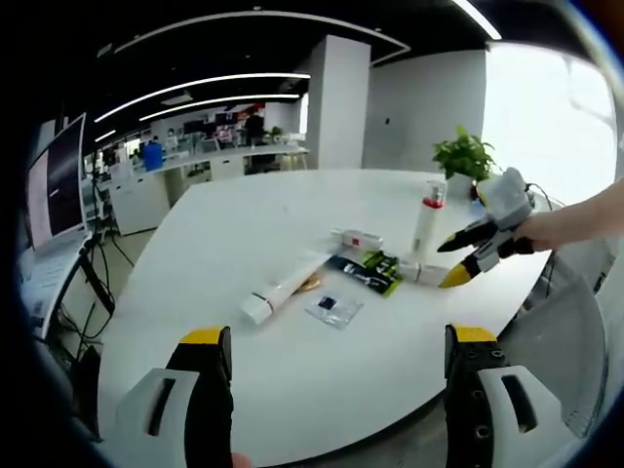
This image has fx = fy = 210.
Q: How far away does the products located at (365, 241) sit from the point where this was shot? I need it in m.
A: 0.428 meters.
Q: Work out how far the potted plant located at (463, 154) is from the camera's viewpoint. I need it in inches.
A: 32.0 inches.
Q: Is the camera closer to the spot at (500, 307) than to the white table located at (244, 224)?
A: Yes.
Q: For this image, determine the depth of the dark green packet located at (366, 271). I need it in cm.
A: 37.0 centimeters.
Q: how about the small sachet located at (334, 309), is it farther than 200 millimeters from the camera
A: Yes.
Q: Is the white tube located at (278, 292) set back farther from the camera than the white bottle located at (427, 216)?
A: No.
